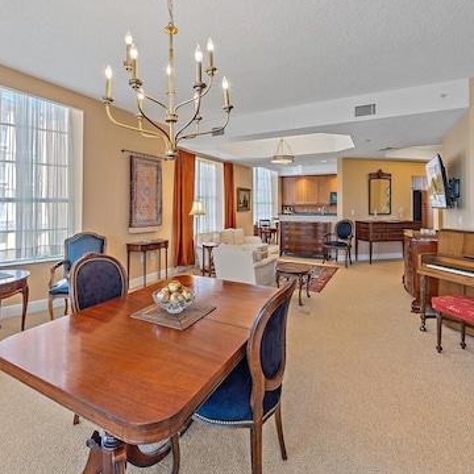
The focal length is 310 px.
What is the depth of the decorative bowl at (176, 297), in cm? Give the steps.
Opposite edges: (163, 310), (188, 287)
Real span ≈ 19.5 cm
Span in pixels = √((188 − 163)² + (310 − 287)²) = 34 px
Distance = focal length × real span / span in pixels = 310 × 19.5 / 34 = 177.8 cm
